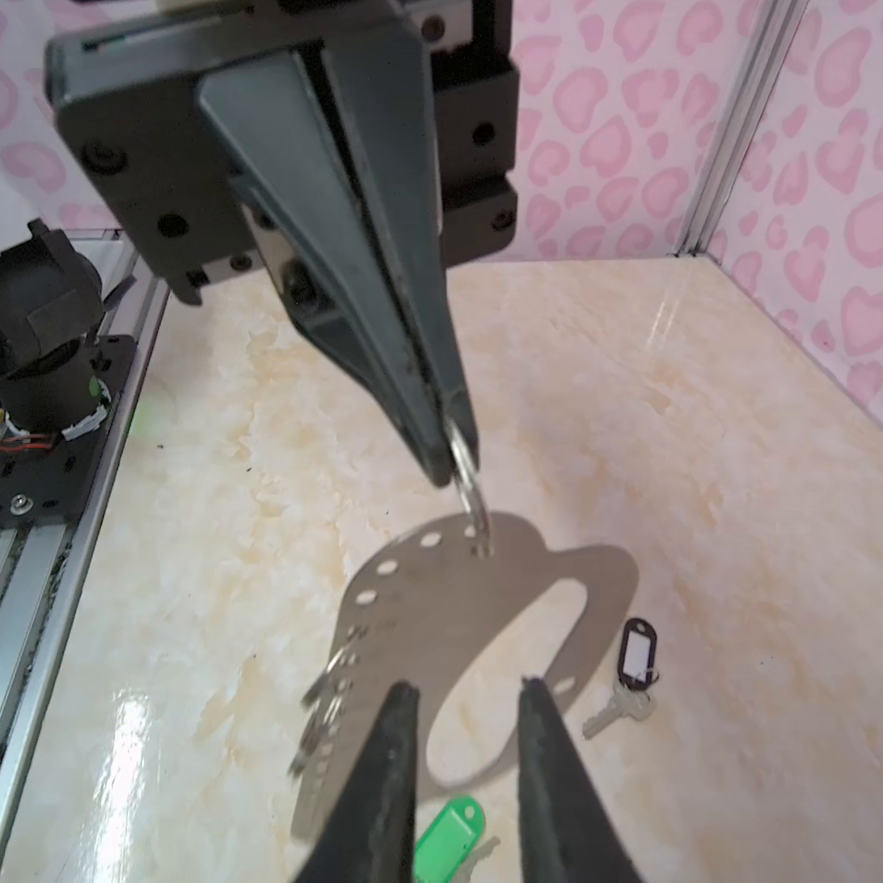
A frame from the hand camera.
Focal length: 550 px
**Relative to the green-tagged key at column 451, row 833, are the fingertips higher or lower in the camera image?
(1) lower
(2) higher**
2

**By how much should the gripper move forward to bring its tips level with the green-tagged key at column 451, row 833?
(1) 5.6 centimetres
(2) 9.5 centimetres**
2

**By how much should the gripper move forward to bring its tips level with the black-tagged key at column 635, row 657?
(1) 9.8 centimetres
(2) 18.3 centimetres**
2

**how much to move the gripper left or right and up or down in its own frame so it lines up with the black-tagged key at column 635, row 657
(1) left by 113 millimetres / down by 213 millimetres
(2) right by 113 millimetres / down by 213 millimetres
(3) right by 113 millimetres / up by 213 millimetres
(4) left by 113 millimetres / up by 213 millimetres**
2

